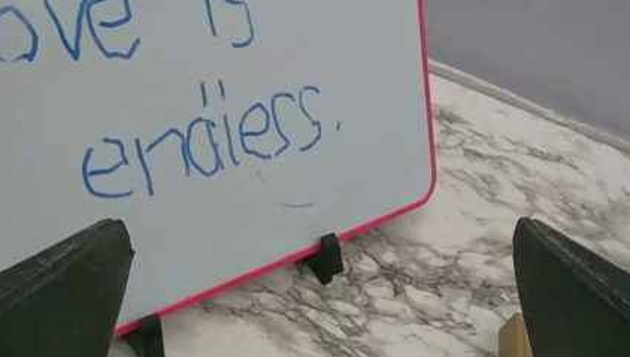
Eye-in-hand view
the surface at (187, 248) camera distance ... 429 mm.
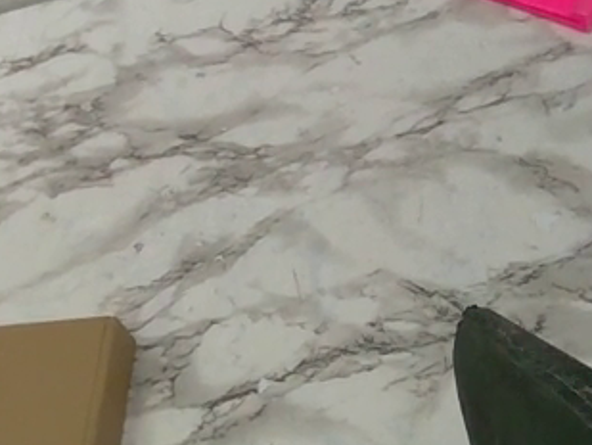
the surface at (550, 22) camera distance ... 554 mm.
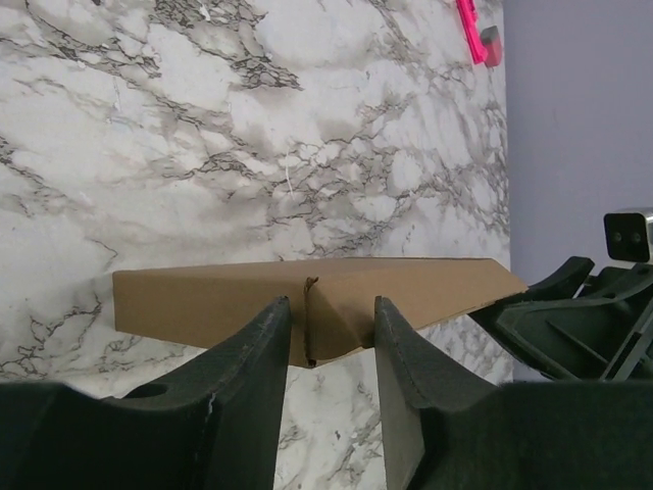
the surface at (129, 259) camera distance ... 238 mm.
